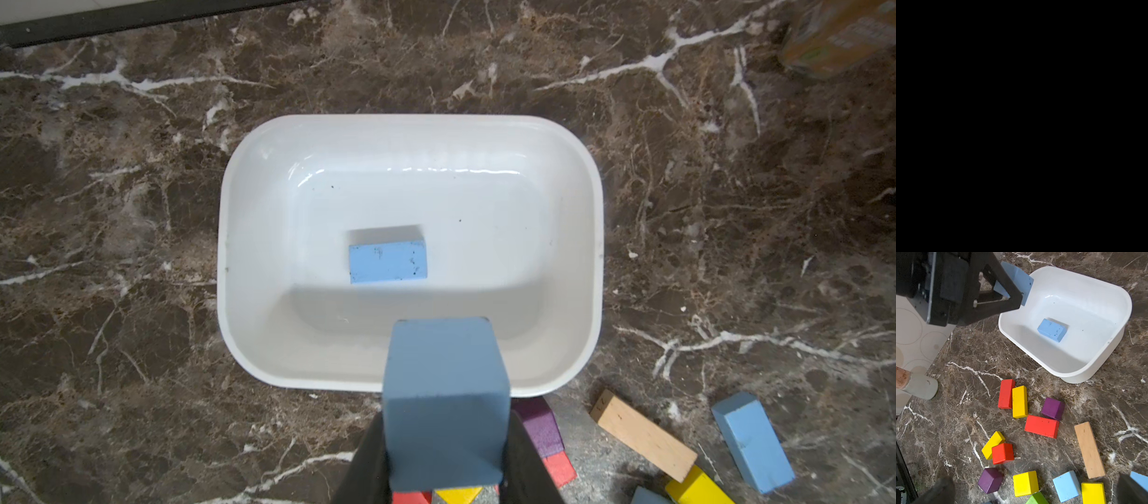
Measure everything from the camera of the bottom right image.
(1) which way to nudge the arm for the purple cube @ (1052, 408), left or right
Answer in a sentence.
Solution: Aligning the TCP with the purple cube @ (1052, 408) requires a shift to the right.
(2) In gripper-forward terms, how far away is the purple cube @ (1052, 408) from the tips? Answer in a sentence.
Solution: Along where the gripper points, the separation between its tips and the purple cube @ (1052, 408) is 7.1 inches.
